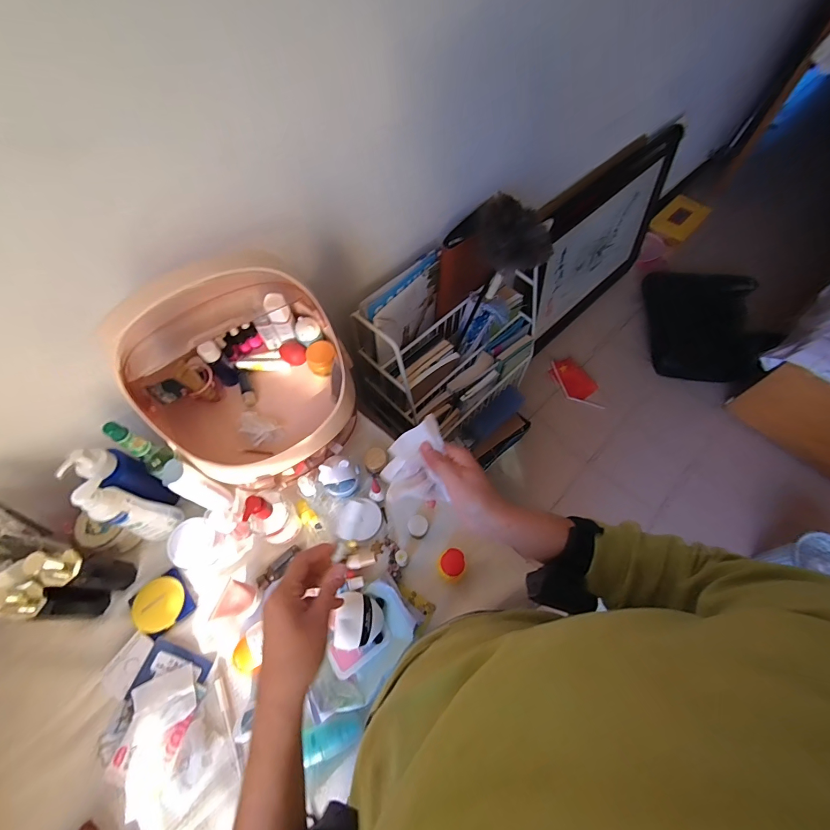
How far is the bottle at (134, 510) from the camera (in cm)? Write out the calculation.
Opposite edges: (70, 494), (174, 528)
Actual size ≈ 16.8 cm
Size in pixels = √((174 - 70)² + (528 - 494)²) = 109 px
Focal length ≈ 390 px
Distance from the camera = focal length · actual size / size in pixels = 390 · 16.8 / 109 = 60.1 cm
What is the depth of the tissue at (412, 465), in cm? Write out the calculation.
Opposite edges: (429, 414), (429, 501)
Actual size ≈ 9.7 cm
Size in pixels = 501 - 414 = 87 px
Distance from the camera = focal length · actual size / size in pixels = 390 · 9.7 / 87 = 43.5 cm
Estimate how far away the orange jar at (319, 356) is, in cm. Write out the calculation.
Opposite edges: (322, 339), (322, 377)
Actual size ≈ 6.5 cm
Size in pixels = 377 - 339 = 38 px
Distance from the camera = focal length · actual size / size in pixels = 390 · 6.5 / 38 = 66.7 cm
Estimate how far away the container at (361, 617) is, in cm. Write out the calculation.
Opposite edges: (356, 591), (356, 649)
Actual size ≈ 9.0 cm
Size in pixels = 649 - 591 = 58 px
Distance from the camera = focal length · actual size / size in pixels = 390 · 9.0 / 58 = 60.5 cm
